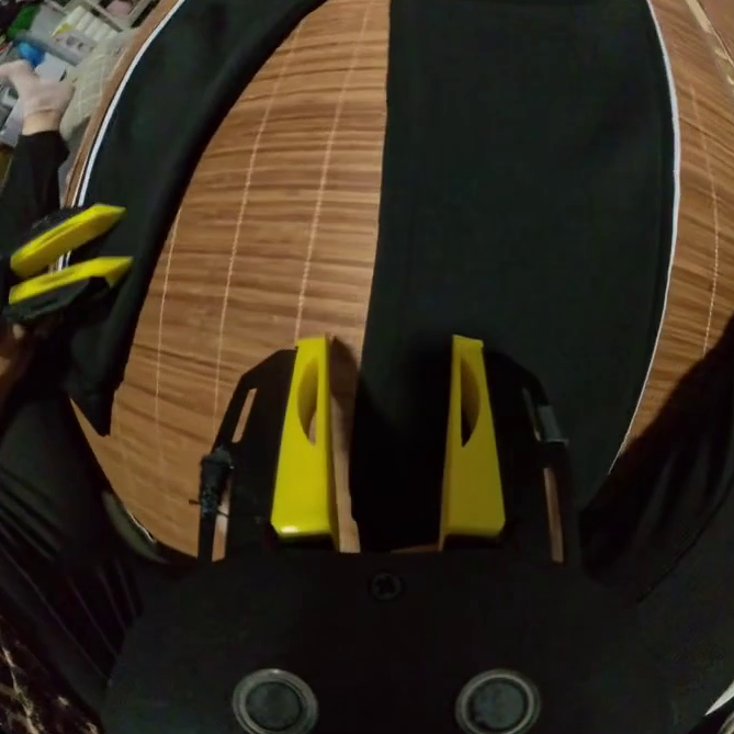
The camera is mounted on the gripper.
Depth to pixel [585, 210], please. Roughly is fine. Answer: around 15 cm
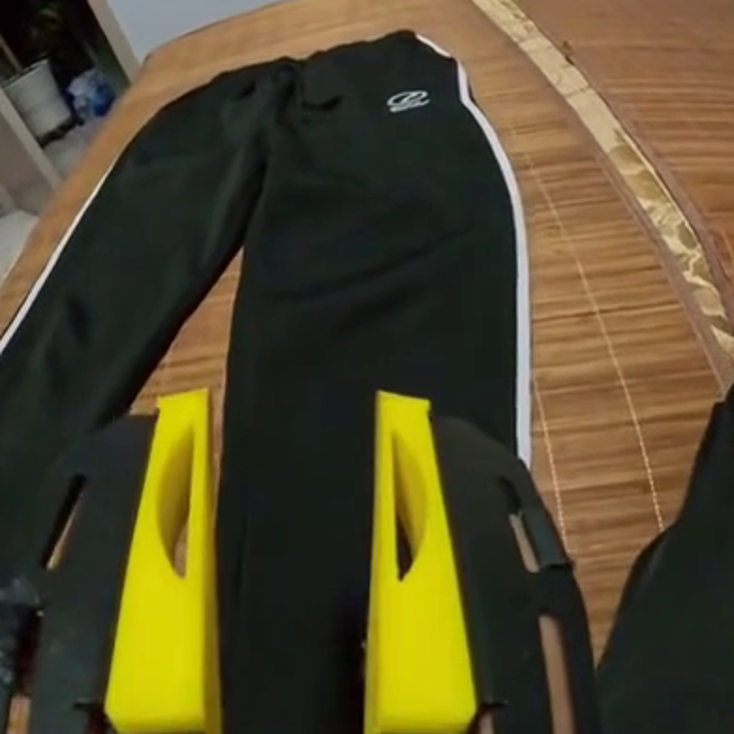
Depth to pixel [725, 391], please. Roughly is fine. Answer: around 33 cm
